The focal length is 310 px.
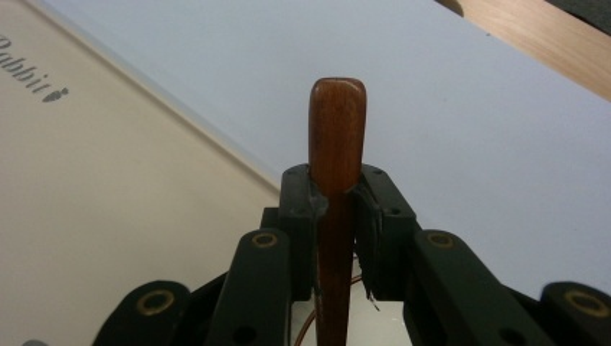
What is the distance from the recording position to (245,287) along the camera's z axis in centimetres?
5.7

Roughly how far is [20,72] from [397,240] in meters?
0.33

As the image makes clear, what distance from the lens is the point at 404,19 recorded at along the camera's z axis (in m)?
0.29

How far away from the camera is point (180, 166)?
23.8 centimetres

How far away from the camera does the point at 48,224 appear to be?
222 mm

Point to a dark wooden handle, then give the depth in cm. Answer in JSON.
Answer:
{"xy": [335, 144], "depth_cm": 9.0}

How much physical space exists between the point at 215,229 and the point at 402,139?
6.43 inches

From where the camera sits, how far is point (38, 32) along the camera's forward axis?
10.43 inches

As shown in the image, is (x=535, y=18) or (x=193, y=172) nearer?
(x=193, y=172)

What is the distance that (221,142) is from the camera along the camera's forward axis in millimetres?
237

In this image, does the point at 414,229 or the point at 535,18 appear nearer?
the point at 414,229

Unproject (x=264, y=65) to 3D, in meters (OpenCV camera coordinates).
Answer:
(-0.035, -0.092, 0.270)

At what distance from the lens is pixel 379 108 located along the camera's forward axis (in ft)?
0.86

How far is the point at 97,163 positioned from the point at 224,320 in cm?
23.7

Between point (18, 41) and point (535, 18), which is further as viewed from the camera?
point (535, 18)

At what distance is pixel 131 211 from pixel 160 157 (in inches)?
1.73

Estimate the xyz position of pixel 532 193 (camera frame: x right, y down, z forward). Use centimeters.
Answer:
(18.2, 1.7, 24.8)

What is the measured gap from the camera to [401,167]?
0.25 m
